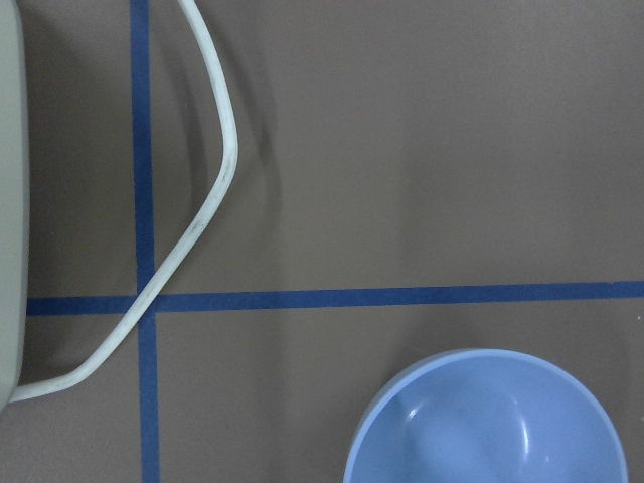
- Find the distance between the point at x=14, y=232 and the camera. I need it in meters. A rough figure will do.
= 0.23
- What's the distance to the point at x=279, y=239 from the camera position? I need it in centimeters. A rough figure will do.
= 26
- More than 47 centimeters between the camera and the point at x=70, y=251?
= no
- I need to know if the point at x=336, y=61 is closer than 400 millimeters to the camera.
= yes
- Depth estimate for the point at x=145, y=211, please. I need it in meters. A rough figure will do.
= 0.26
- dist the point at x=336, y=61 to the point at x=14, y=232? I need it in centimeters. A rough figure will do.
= 19
